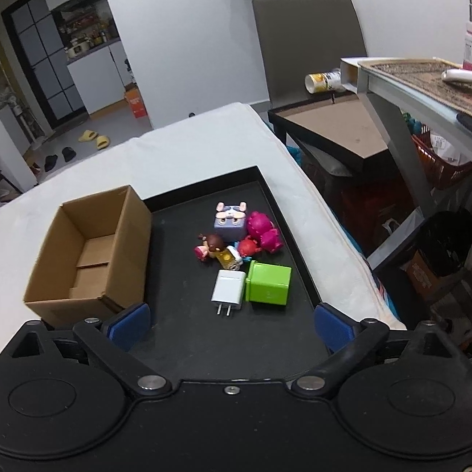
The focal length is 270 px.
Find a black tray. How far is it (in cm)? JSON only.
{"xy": [263, 341], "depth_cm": 30.4}
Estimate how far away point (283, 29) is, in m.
0.642
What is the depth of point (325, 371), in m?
0.060
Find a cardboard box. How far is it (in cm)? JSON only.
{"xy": [90, 268], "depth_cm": 41.9}
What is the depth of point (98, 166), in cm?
69.5
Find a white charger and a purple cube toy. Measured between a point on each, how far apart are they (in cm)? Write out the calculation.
White charger: at (229, 285), depth ~ 34.3 cm
Purple cube toy: at (231, 218), depth ~ 38.9 cm
Offset across the image ~ 8.9 cm
Depth offset = 38.9 - 34.3 = 4.6 cm
Total distance = sqrt(offset across the image**2 + depth offset**2) = sqrt(8.9**2 + 4.6**2) = 10.0 cm
